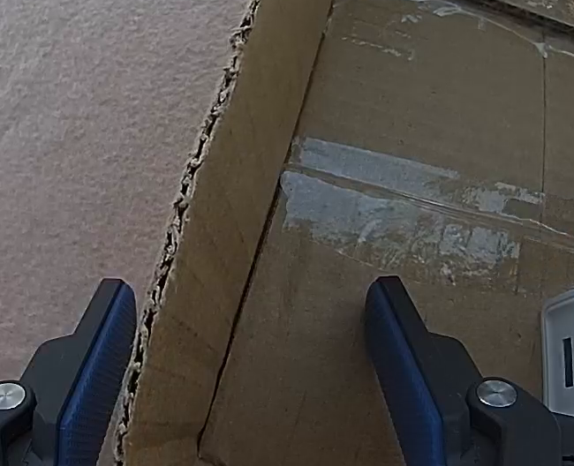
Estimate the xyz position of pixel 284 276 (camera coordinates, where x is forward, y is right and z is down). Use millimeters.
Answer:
(133, 0, 11)

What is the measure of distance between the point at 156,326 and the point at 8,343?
79mm

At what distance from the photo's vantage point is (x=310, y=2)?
0.131m

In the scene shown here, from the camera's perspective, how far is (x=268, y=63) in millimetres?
102

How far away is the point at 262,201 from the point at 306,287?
0.078 feet

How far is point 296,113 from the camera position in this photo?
144mm

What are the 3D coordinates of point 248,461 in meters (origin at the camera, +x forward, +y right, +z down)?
(0.119, -0.008, 0.053)

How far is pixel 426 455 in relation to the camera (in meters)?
0.079

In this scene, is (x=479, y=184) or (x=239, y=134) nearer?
(x=239, y=134)

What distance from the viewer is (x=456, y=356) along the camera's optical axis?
9.3 centimetres

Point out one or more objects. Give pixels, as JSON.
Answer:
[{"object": "open cardboard box", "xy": [245, 129]}]

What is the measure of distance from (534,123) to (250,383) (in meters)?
0.115

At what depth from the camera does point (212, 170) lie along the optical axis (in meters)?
0.084

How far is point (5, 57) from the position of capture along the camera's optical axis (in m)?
0.152

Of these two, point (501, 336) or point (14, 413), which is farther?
point (501, 336)

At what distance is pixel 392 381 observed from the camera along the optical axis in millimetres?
103

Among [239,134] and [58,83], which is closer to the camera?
[239,134]
